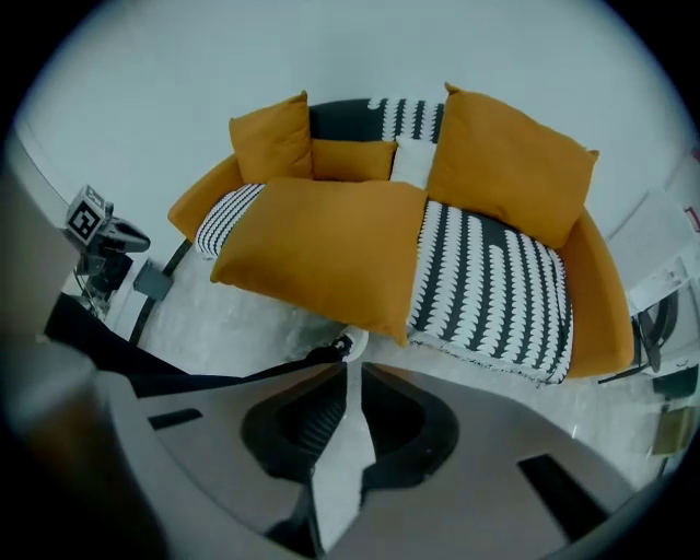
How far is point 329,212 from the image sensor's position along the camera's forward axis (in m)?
0.336

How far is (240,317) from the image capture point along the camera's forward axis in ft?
2.629

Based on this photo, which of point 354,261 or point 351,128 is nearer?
point 354,261

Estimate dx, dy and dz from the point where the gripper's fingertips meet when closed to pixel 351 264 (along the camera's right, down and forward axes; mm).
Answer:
(8, -81, 174)

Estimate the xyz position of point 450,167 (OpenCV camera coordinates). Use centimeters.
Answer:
(28.2, -32.1, 37.5)

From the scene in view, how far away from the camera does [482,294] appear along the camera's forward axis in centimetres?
31.6

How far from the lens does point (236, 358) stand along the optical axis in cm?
70.0

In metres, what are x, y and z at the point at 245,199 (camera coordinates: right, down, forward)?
(-0.503, -0.386, 0.664)

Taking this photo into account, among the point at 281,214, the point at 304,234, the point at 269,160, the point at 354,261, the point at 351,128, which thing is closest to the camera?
the point at 354,261

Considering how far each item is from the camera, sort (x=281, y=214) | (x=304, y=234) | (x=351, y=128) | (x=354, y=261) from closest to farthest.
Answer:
(x=354, y=261), (x=304, y=234), (x=281, y=214), (x=351, y=128)

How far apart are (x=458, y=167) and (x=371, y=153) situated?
0.983ft

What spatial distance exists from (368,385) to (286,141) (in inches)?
30.40

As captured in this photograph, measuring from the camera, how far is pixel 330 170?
0.575m

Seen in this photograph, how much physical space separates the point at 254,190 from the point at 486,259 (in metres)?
0.980

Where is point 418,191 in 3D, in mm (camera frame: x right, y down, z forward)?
(167, -220, 366)

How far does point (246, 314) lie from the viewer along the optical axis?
804 mm

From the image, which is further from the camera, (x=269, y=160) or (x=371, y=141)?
(x=269, y=160)

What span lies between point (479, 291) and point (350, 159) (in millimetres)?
594

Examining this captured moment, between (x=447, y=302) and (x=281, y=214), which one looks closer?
(x=447, y=302)

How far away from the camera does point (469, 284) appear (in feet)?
1.092

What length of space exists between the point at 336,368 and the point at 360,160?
0.646m

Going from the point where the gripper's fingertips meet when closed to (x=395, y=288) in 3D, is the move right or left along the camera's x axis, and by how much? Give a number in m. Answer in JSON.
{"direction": "right", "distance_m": 0.082}

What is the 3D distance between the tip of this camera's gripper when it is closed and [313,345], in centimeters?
64.8

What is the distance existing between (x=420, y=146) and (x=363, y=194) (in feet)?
1.105

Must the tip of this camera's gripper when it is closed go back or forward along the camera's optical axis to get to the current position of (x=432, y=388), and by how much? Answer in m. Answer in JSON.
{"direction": "back", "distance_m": 0.037}

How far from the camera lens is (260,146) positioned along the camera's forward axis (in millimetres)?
545

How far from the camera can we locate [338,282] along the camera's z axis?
10.97 inches
